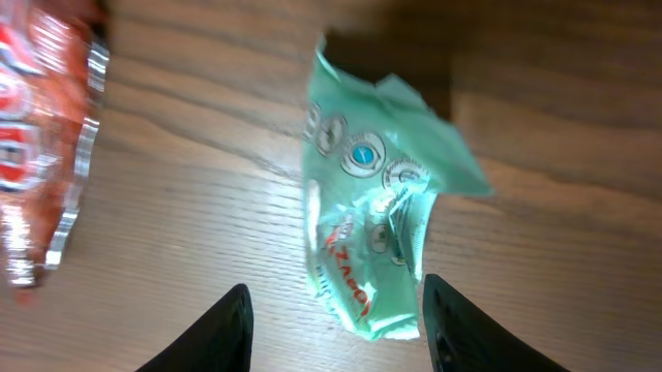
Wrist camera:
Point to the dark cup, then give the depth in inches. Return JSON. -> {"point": null, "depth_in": null}
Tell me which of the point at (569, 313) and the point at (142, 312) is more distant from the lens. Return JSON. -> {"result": "point at (142, 312)"}
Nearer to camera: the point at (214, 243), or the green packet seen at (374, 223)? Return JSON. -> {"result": "green packet seen at (374, 223)"}
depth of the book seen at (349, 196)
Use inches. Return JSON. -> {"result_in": null}
